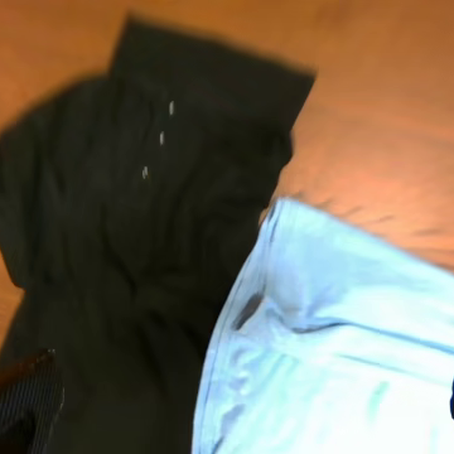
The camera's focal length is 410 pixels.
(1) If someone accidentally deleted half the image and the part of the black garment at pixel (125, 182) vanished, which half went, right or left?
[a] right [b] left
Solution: [b]
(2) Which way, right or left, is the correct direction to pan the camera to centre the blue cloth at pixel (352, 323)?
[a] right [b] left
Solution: [a]
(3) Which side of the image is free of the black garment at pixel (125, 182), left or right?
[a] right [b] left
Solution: [a]
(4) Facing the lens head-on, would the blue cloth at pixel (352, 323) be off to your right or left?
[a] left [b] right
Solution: [a]
